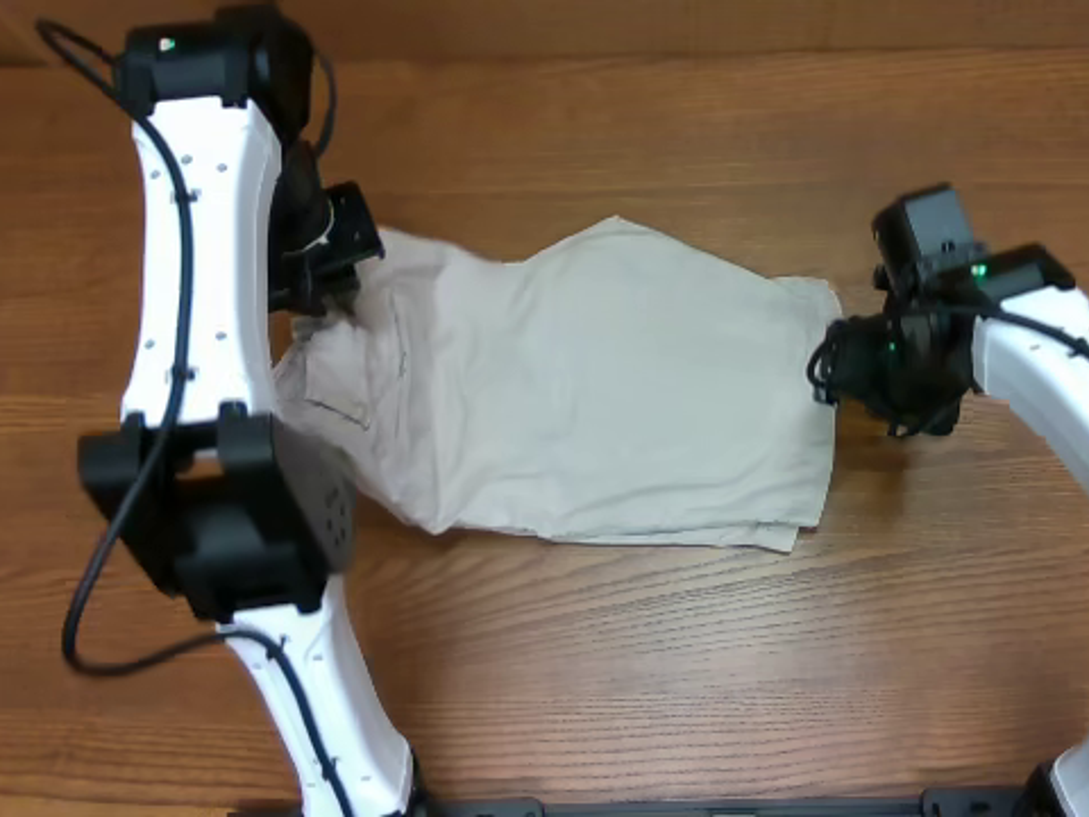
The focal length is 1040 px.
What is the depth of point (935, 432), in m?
0.810
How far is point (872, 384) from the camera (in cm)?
78.2
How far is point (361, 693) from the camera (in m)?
0.642
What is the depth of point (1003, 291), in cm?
60.4
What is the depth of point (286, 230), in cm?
66.4
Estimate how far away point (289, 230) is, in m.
0.664
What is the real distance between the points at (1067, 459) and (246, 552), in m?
0.432
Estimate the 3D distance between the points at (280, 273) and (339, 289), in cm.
4.1
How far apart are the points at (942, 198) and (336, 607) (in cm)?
46.2
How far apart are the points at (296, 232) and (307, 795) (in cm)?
35.5
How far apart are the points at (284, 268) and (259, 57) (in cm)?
17.3
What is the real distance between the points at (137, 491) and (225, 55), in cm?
23.4
